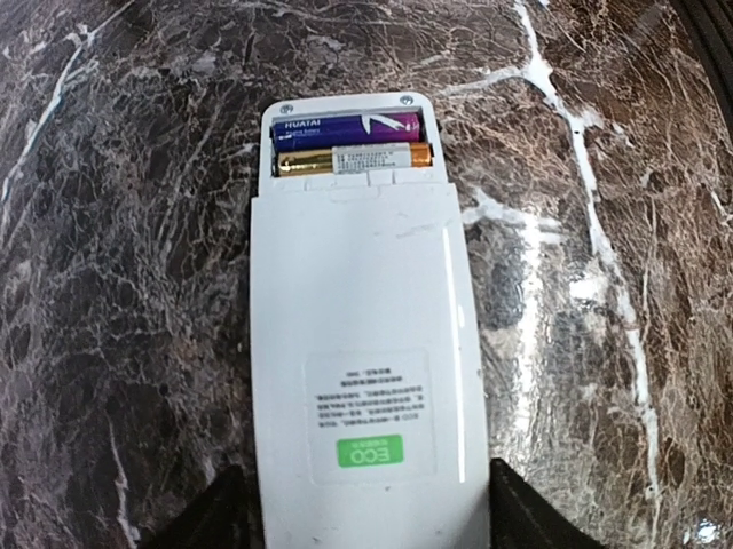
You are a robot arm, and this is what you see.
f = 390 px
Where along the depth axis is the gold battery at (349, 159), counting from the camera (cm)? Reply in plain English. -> The gold battery at (349, 159) sits 10.4 cm from the camera.
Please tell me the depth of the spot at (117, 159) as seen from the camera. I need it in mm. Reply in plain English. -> The spot at (117, 159) appears at a camera distance of 125 mm.
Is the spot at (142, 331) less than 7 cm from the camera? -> No.
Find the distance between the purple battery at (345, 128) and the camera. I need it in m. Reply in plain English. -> The camera is separated from the purple battery at (345, 128) by 0.108 m.
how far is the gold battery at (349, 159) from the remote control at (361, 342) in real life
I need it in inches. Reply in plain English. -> The estimated distance from the gold battery at (349, 159) to the remote control at (361, 342) is 1.9 in.
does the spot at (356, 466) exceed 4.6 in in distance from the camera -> No.
